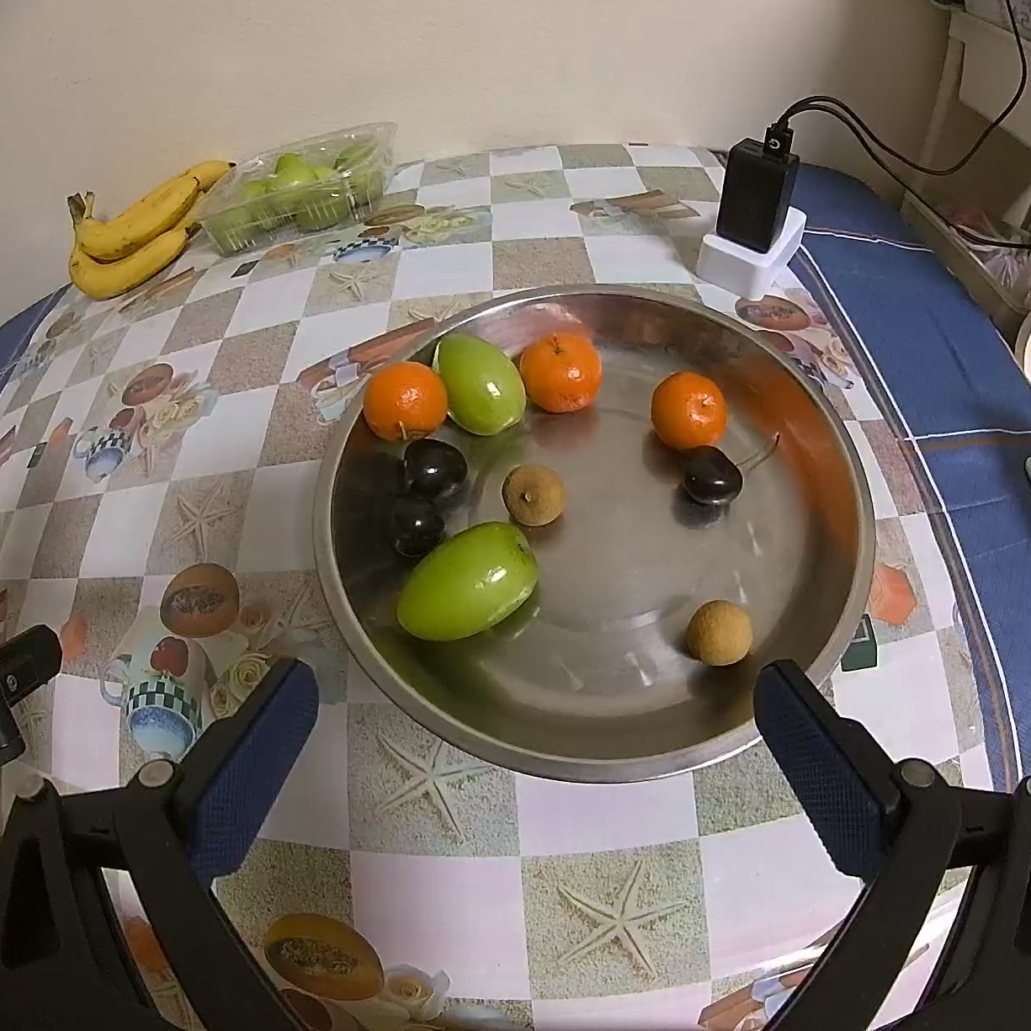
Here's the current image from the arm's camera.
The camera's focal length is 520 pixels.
(1) If the image were flipped top-to-bottom, would the small brown fruit at (532, 493) lie to the left or right of the dark cherry at (714, 481)?
Solution: left
(2) Which way would a fan aimed from the large green fruit at (475, 576) at the dark cherry at (714, 481) push the air, left or right as seen by the camera?
Solution: right
